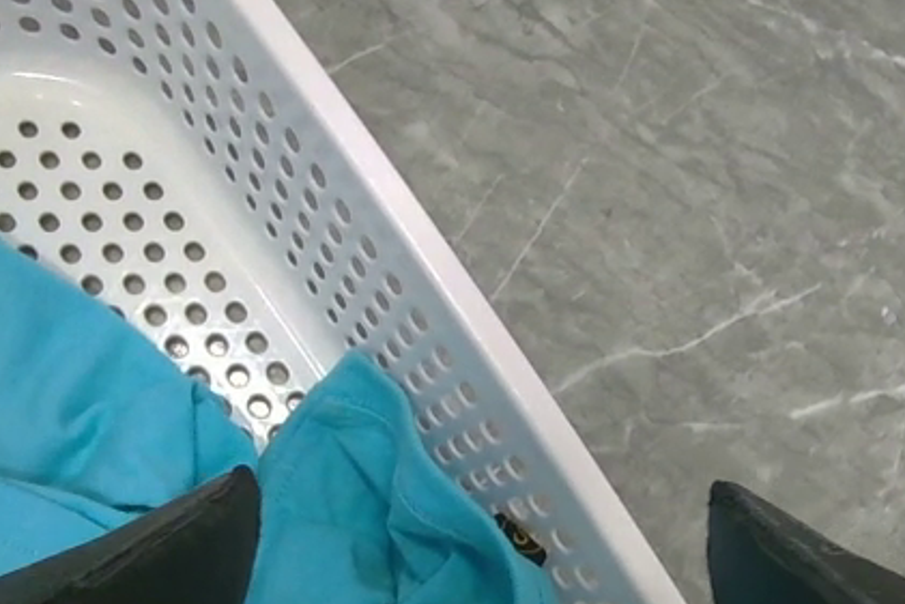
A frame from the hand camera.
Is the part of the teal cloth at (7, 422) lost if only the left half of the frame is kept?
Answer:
no
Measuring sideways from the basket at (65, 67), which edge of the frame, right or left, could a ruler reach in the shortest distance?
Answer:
left
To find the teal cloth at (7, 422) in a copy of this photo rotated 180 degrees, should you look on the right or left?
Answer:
right
